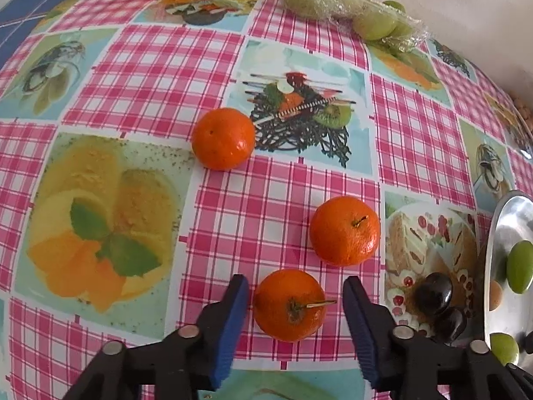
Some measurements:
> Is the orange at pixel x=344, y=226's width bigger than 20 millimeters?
yes
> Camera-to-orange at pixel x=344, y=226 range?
Maybe 134 millimeters.
